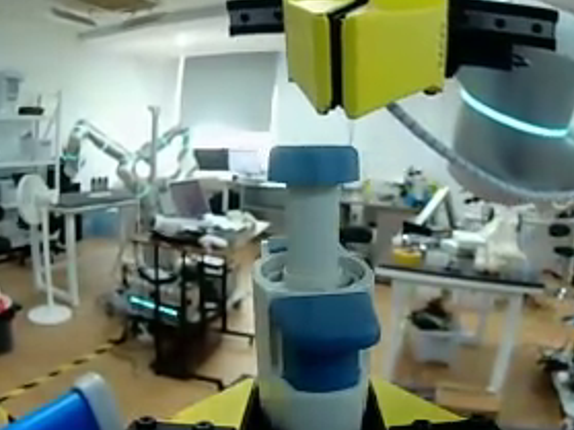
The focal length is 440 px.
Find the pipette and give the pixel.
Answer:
(313, 424)

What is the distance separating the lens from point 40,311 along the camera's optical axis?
2661mm

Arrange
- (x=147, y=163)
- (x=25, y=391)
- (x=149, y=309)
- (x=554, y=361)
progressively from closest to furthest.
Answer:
(x=25, y=391) → (x=554, y=361) → (x=149, y=309) → (x=147, y=163)

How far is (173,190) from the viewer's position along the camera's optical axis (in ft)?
7.26

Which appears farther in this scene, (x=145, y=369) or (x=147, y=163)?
(x=147, y=163)

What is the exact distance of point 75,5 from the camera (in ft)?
12.27

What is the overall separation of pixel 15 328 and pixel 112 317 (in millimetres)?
702

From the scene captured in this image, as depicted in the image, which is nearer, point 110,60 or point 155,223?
point 155,223

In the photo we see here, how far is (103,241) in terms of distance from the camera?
4.90 m

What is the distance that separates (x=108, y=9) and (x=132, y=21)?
556mm

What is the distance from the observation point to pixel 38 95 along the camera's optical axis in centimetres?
435.9

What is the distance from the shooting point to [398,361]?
2362 millimetres

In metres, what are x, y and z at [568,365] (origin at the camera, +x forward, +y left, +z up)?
(1.960, -1.558, -0.840)

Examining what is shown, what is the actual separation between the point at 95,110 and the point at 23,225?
197.9 centimetres

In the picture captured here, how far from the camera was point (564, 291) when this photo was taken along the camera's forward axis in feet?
12.15

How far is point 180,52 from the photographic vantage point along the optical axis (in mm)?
5875

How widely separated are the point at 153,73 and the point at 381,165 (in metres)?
3.60

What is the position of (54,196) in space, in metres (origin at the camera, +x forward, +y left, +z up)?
(2.651, 1.569, 0.126)
